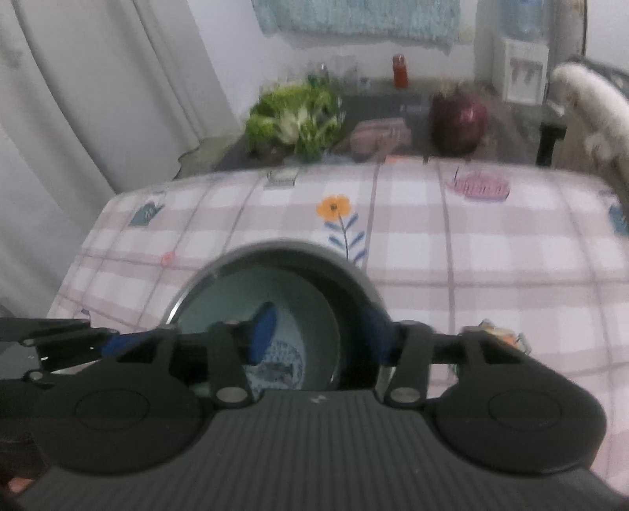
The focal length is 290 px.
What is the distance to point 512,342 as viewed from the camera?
0.569ft

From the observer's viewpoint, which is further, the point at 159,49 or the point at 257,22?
the point at 257,22

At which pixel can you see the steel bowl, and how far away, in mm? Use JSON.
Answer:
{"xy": [346, 283], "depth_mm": 172}

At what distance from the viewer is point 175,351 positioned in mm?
73

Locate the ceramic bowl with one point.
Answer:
(251, 310)

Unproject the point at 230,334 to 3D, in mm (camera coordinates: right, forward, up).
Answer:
(-28, 86, -30)

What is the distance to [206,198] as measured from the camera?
0.37 m

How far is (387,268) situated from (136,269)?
0.30 meters

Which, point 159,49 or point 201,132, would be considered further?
point 201,132

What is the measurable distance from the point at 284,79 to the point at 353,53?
0.47m

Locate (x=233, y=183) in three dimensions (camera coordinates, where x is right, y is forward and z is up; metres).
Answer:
(-0.115, 0.377, 0.075)

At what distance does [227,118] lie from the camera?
60.08 inches

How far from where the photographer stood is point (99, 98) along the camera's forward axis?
36.51 inches

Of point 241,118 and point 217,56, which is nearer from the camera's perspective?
point 217,56

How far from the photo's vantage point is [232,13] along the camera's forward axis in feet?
4.20

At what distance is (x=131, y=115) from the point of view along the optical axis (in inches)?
44.62

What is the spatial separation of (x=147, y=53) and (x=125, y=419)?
1687mm

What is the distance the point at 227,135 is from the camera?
158.3cm

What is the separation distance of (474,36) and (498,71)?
0.26m
